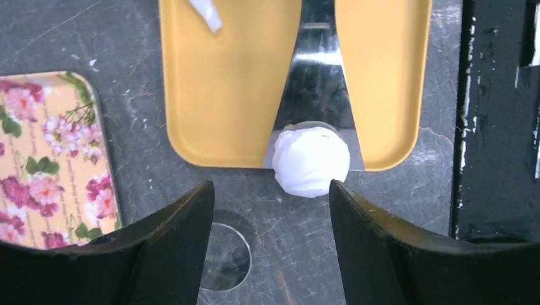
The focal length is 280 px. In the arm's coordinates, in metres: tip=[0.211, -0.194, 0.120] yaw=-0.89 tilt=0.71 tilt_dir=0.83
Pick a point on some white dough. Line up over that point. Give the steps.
White dough: at (312, 155)
Where the gripper would land: (281, 164)
Error right in the picture ~ 0.023 m
Error up in the picture ~ 0.007 m
Picture right, in the arm's axes = (cos(yaw), sin(yaw)) = (cos(-0.89), sin(-0.89)) = (0.629, -0.777)
Picture up, in the arm's axes = (-sin(yaw), cos(yaw)) = (0.777, 0.629)
Move = error right * picture right + error up * picture up = 0.023 * (0.629, -0.777) + 0.007 * (0.777, 0.629) = (0.020, -0.013) m
Goal = tip + move = (0.211, -0.194) + (0.020, -0.013) = (0.231, -0.207) m
Distance to move = sqrt(0.020**2 + (-0.013)**2) = 0.024 m
Lined up before the move (within 0.02 m)? 0.024 >= 0.02, so no
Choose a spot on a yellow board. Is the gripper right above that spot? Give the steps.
Yellow board: at (225, 67)
Where the gripper would land: (281, 164)
Error right in the picture ~ -0.055 m
Error up in the picture ~ 0.078 m
Picture right, in the arm's axes = (cos(yaw), sin(yaw)) = (cos(-0.89), sin(-0.89)) = (0.629, -0.777)
Picture up, in the arm's axes = (-sin(yaw), cos(yaw)) = (0.777, 0.629)
Move = error right * picture right + error up * picture up = -0.055 * (0.629, -0.777) + 0.078 * (0.777, 0.629) = (0.026, 0.092) m
Goal = tip + move = (0.211, -0.194) + (0.026, 0.092) = (0.237, -0.102) m
Distance to move = sqrt(0.026**2 + 0.092**2) = 0.096 m
Lined up (within 0.02 m)? 0.096 >= 0.02, so no
